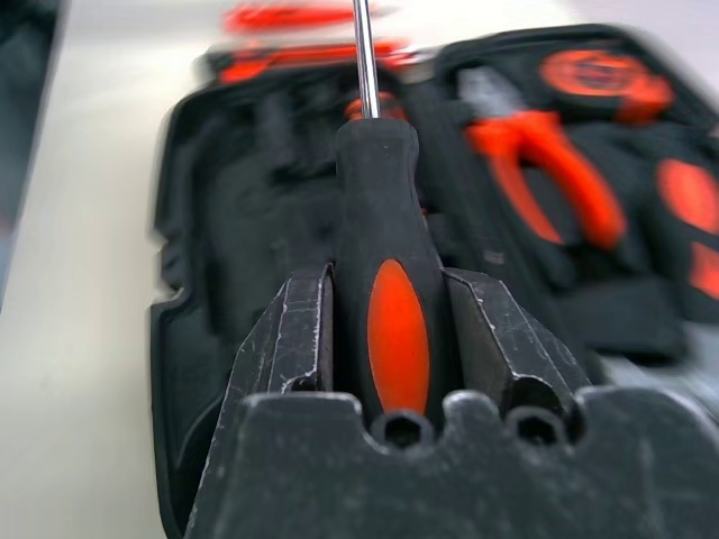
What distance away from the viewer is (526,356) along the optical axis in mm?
61

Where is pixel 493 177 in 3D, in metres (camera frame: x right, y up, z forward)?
(0.066, 0.044, 0.215)

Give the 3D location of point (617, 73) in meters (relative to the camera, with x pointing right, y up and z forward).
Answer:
(0.145, 0.109, 0.246)

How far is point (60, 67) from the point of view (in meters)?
0.318

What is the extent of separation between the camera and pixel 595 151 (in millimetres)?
223

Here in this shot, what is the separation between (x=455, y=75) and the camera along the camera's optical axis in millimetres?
261

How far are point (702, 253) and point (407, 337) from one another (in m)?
0.175

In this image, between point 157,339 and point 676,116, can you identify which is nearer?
point 157,339

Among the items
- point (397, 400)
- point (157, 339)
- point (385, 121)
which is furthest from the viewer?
point (157, 339)

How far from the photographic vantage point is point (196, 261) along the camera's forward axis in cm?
20.0

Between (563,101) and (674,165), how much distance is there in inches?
2.48

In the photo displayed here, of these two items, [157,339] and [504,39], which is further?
[504,39]

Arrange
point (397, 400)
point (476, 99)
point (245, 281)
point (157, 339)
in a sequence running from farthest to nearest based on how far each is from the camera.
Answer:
point (476, 99) > point (245, 281) > point (157, 339) > point (397, 400)

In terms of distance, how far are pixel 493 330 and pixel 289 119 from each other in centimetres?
21.4

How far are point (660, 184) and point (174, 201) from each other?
0.231 m

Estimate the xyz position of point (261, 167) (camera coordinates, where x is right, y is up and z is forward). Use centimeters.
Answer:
(-5.2, 5.6, 24.4)

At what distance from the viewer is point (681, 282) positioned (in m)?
0.185

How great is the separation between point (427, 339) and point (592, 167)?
0.594 ft

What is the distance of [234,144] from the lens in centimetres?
25.2

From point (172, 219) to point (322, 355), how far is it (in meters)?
0.171

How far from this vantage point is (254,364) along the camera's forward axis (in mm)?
61

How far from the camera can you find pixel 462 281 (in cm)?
8.4

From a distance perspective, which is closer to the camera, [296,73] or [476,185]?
[476,185]
